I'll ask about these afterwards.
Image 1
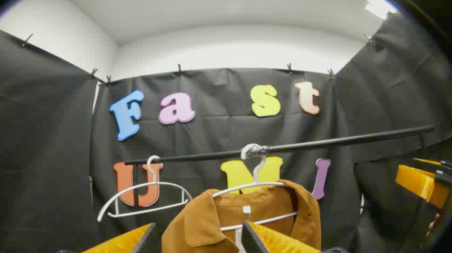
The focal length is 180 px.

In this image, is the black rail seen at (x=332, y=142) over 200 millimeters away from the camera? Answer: Yep.
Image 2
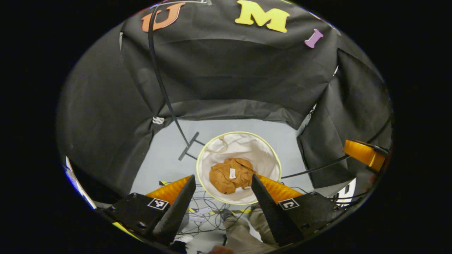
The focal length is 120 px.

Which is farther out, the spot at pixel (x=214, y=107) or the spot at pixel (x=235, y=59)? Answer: spot at pixel (x=214, y=107)
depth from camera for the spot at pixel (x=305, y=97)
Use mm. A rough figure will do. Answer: 653
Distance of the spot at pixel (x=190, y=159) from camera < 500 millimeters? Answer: Nope.
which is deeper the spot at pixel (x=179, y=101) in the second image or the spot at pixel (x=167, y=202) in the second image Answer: spot at pixel (x=179, y=101) in the second image
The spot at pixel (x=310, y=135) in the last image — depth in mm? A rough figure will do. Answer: 887
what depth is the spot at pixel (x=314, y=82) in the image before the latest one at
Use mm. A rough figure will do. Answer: 1052
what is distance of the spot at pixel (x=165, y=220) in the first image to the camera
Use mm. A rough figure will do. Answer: 769
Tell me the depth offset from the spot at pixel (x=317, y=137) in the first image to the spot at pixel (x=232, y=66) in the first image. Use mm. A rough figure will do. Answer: 167
